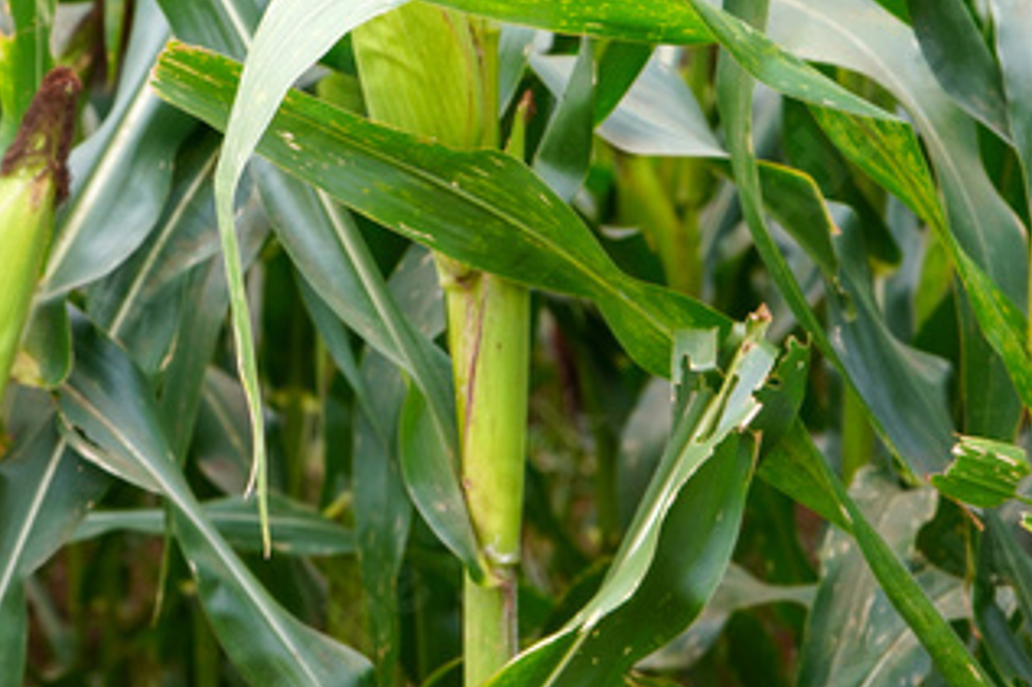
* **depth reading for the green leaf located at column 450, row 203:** 1.028 metres.
